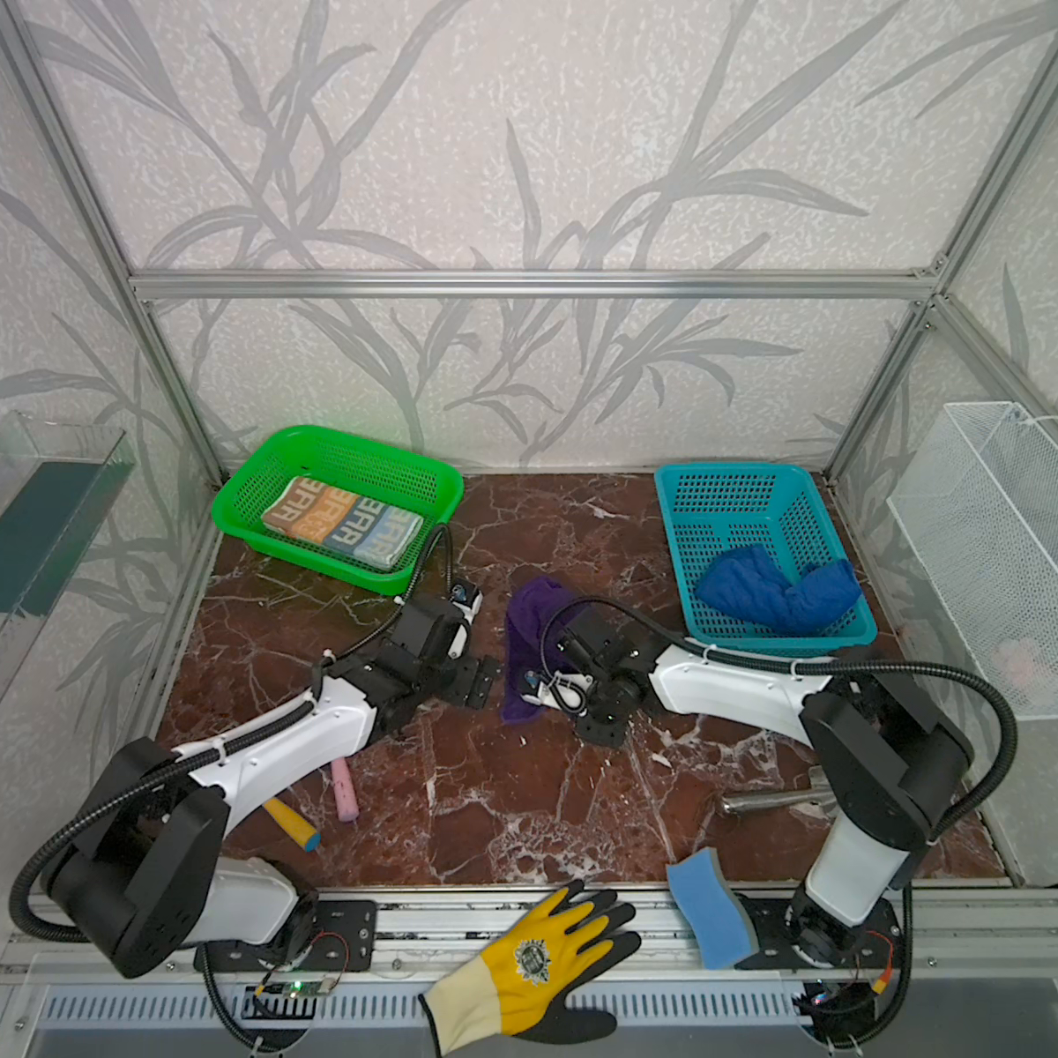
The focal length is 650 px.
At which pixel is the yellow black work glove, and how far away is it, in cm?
(524, 987), 70.0 cm
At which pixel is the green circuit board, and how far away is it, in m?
(264, 1002), 0.735 m
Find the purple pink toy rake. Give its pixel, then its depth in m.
(348, 808), 0.832 m
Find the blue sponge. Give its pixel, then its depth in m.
(718, 920), 0.719 m
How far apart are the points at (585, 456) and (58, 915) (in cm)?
103.4
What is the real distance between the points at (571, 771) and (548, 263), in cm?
73.3
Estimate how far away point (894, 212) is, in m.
0.91
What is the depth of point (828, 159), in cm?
86.2
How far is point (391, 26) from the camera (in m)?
0.75
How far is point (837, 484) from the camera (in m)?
1.28
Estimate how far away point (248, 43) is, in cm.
75.7
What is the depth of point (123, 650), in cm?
100.0
